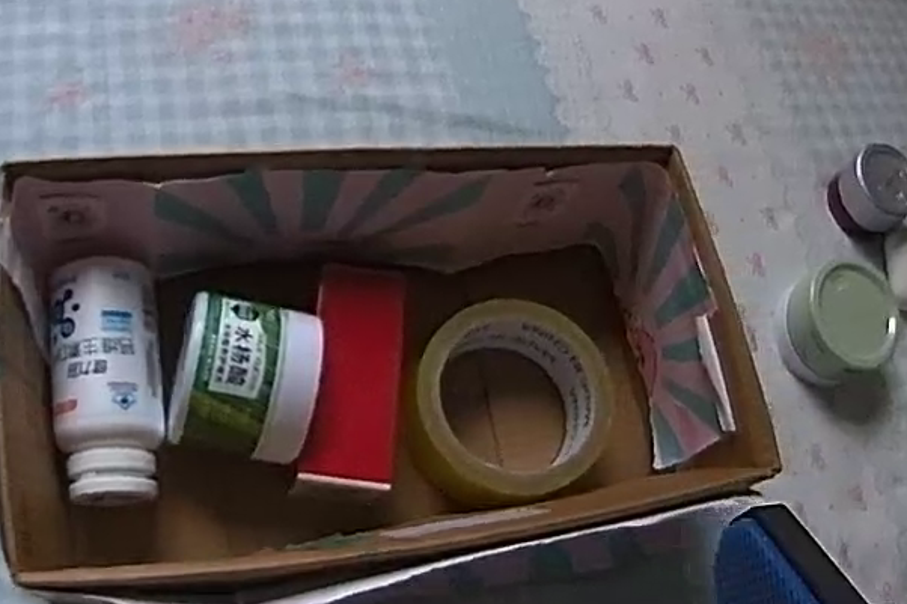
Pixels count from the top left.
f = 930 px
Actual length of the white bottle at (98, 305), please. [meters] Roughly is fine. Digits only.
0.11

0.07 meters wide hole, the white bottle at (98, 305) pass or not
Yes

